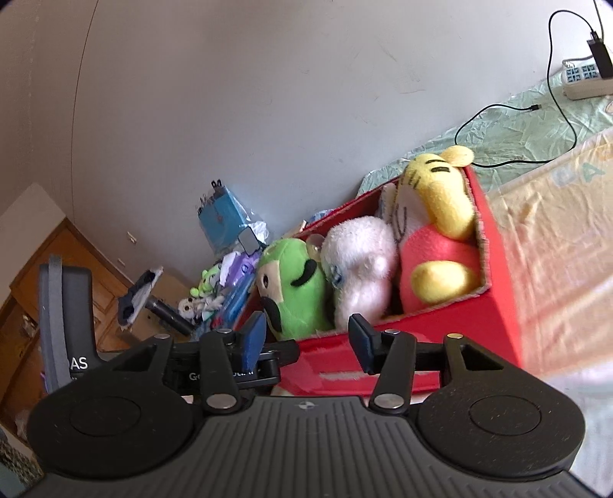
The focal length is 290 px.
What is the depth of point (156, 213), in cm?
125.3
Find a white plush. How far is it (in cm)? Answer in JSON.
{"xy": [358, 249], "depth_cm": 23.5}
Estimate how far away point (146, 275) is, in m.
1.154
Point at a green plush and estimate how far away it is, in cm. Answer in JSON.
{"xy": [290, 280], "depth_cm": 26.5}
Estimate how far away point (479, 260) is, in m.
0.158
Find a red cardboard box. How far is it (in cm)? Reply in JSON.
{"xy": [326, 369], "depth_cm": 24.1}
